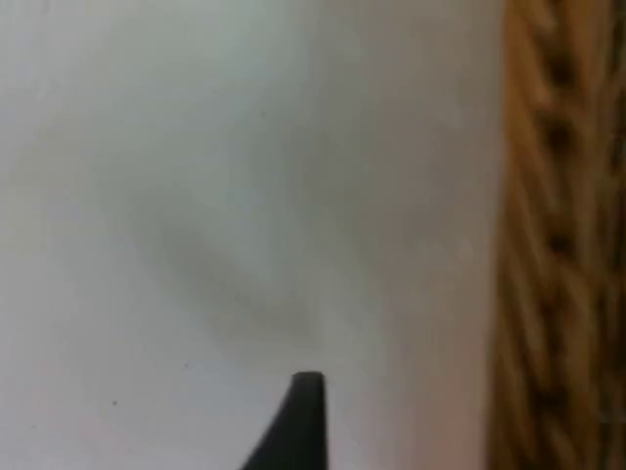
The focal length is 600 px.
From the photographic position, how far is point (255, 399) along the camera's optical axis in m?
0.16

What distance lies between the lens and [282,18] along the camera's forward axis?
0.16 meters

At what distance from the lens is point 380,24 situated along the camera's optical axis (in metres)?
0.16

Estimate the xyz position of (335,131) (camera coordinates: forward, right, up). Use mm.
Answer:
(162, 5, 31)

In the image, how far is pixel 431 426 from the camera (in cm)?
16.2

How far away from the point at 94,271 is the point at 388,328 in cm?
7.9

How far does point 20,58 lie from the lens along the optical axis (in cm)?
15.7

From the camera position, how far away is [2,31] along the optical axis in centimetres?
15.7

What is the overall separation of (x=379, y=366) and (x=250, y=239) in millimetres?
48

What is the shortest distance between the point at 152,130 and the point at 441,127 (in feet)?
0.26

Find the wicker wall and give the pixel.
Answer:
(558, 246)

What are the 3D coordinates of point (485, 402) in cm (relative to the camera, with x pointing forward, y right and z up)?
(15.5, 4.3, -4.0)

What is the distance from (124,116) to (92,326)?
5.6 centimetres

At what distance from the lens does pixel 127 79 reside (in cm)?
15.9

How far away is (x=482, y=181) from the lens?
6.19 inches
